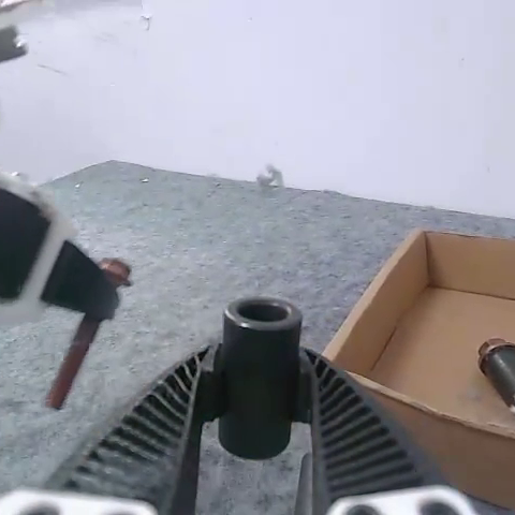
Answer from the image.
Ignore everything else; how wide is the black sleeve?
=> 17 mm
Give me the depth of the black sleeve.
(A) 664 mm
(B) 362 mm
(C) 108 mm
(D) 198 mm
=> C
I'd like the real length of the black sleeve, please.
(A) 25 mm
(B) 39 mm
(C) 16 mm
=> B
